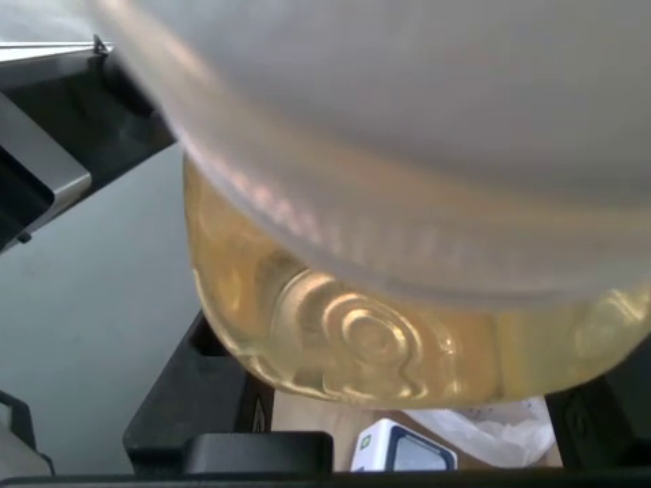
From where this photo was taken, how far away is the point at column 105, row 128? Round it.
~58 centimeters
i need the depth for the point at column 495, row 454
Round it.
~55 centimeters
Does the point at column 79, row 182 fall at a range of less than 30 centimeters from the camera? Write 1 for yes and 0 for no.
0
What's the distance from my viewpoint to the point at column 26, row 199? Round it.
~45 centimeters
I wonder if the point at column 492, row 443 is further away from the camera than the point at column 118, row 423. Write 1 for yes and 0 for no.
0
